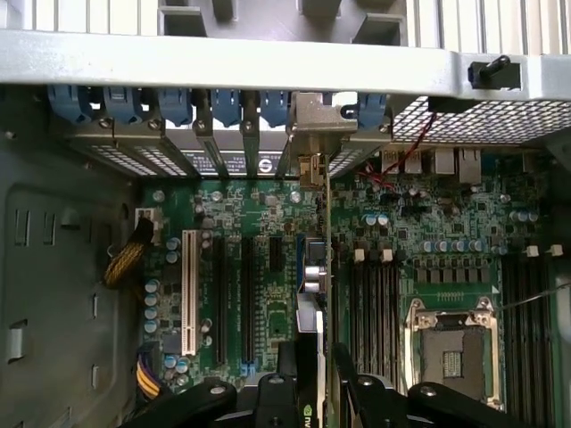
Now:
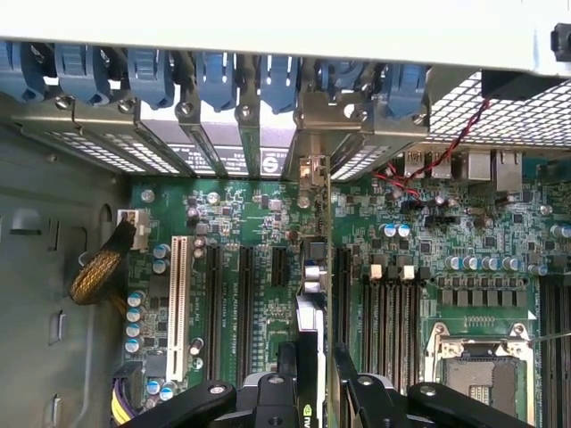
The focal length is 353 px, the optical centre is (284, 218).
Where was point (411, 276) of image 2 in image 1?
[390, 258]
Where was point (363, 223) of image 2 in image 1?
[348, 214]
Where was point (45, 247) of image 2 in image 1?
[83, 240]
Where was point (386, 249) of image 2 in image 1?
[368, 236]
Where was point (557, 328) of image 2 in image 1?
[516, 299]
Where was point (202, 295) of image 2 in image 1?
[209, 281]
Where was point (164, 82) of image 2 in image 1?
[186, 105]
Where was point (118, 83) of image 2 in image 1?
[147, 106]
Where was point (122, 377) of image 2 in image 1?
[145, 351]
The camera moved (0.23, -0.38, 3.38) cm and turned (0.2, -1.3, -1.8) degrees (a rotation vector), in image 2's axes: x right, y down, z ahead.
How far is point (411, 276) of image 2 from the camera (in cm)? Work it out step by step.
Match in image 1: (390, 258)
Lens distortion: small
Corrected for the turn = (390, 258) rotated by (-0.2, 1.3, 1.8) degrees = (397, 263)
Disparity in x = 397 - 411 = -14 px
Pixels from centre = 397 - 284 = 113 px
Depth = (focal length · move right - pixels from centre · move ahead) / disparity = (353 · 0.23 - 113 · 3.38) / (-14) = (81.19 - 381.94) / (-14) = -300.75 / (-14) = 21.5 cm
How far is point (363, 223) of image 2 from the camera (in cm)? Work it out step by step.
Match in image 1: (348, 214)
Lens distortion: small
Corrected for the turn = (348, 214) rotated by (-0.2, 1.3, 1.8) degrees = (356, 217)
Disparity in x = 356 - 363 = -7 px, too small to triangulate
Estimated depth ≈ 23.3 cm
